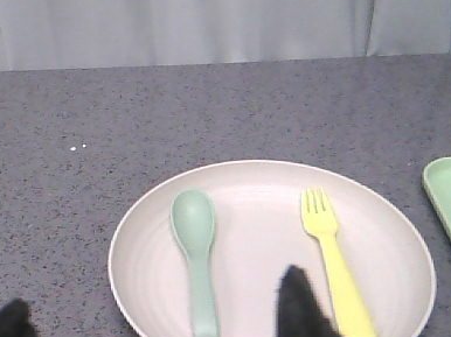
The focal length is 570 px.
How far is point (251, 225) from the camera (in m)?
0.471
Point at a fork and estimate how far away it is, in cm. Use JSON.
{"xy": [356, 329], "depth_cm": 37.4}
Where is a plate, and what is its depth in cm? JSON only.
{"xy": [255, 194], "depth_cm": 49.4}
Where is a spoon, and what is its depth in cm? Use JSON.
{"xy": [193, 212], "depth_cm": 46.1}
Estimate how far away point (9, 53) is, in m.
0.706
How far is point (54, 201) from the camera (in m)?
0.513
